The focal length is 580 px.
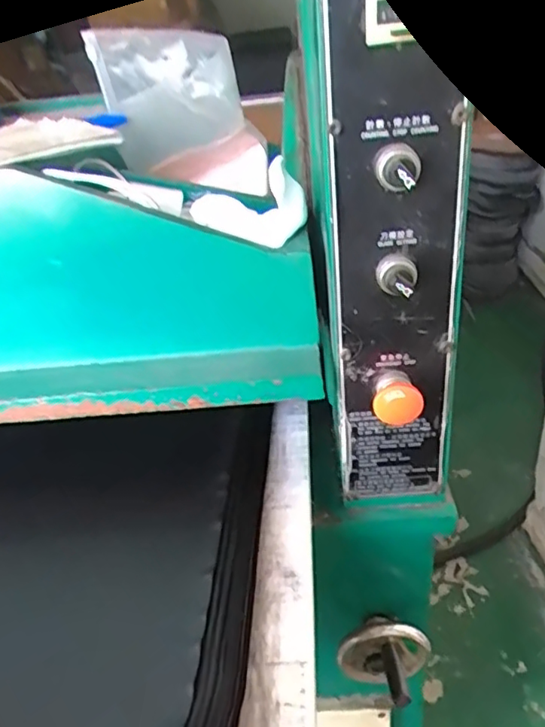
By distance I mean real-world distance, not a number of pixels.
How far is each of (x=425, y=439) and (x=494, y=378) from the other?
2.020 metres

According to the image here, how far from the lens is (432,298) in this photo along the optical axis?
0.449 metres

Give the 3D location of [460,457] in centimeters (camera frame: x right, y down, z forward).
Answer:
(70.8, 35.6, 219.4)

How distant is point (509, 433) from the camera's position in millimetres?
2305

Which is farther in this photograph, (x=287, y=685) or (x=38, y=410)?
(x=38, y=410)

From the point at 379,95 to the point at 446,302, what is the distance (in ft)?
0.528

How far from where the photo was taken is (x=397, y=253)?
432mm

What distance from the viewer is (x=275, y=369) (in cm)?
50.5

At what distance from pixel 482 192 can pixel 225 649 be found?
2.591 meters

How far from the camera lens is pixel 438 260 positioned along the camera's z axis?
1.425 feet

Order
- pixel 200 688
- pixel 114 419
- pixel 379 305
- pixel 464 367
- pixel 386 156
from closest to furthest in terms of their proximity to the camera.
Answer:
pixel 200 688 < pixel 386 156 < pixel 379 305 < pixel 114 419 < pixel 464 367

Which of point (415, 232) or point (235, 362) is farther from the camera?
point (235, 362)

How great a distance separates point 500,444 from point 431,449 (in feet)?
6.289

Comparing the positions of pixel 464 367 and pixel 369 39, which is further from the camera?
pixel 464 367

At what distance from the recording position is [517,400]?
236.1 cm

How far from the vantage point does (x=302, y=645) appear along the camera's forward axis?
1.337 feet

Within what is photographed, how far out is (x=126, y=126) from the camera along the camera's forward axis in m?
0.589

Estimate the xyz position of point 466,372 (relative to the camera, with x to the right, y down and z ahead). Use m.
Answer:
(0.794, 0.035, 2.384)

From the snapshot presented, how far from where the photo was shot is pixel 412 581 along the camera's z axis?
0.640m

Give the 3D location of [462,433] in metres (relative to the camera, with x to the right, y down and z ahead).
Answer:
(0.749, 0.275, 2.294)

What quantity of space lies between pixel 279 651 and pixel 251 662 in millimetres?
21

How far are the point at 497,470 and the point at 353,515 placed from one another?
69.92 inches

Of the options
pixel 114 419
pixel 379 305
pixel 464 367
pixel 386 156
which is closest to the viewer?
pixel 386 156
